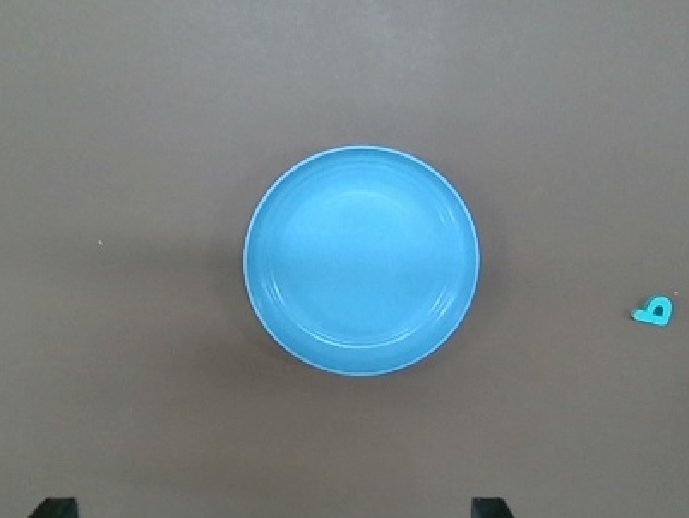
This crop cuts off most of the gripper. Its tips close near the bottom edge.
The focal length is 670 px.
Up or down from the gripper's aim in the wrist cam: how far to the blue plate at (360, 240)? Tell me briefly. -> 44 mm up in the wrist view.
Estimate how much forward motion is left before the fingertips draw level with the blue plate. Tell me briefly. -> Approximately 410 mm.
left or right of the jaws: the blue plate
Tell me briefly. -> Right, I think.
